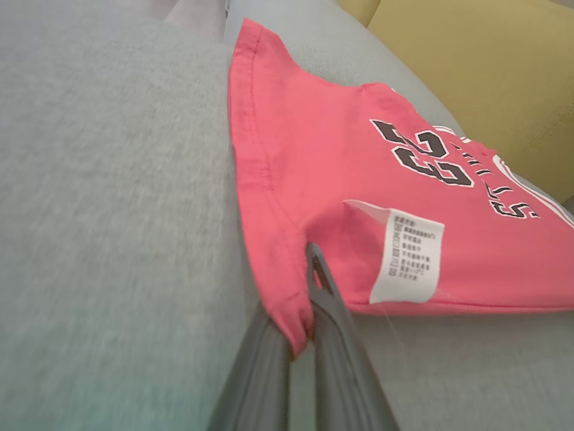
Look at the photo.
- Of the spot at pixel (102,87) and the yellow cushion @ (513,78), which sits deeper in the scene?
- the yellow cushion @ (513,78)
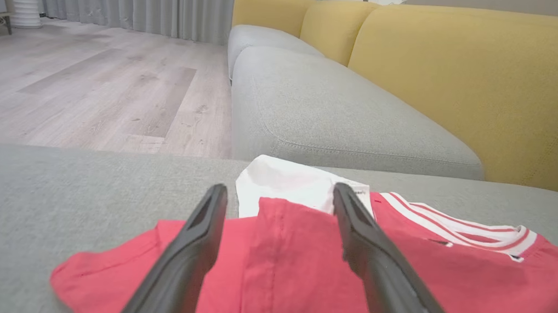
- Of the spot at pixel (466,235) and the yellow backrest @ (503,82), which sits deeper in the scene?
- the yellow backrest @ (503,82)
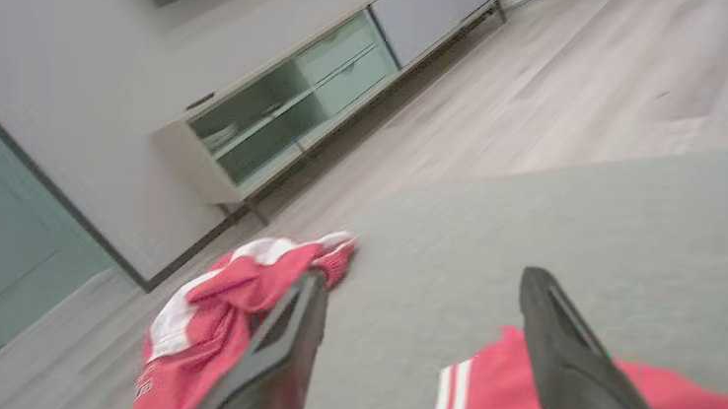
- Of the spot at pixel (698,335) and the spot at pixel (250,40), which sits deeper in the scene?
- the spot at pixel (250,40)
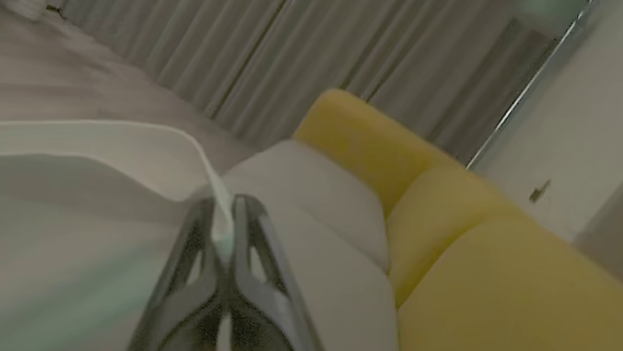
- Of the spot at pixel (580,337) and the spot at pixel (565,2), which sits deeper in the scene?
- the spot at pixel (565,2)
